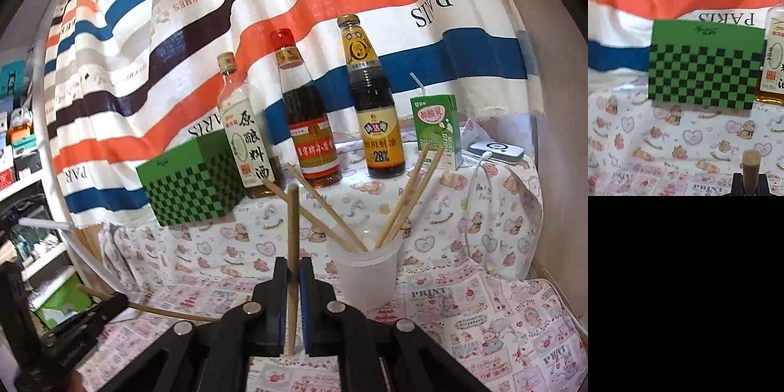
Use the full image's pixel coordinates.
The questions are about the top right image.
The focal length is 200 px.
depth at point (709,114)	333 mm.
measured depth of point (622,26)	357 mm.
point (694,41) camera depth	288 mm.
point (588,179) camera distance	343 mm.
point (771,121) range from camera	317 mm.
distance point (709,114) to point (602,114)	218 mm.
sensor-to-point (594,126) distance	389 mm.
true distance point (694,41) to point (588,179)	325 mm.
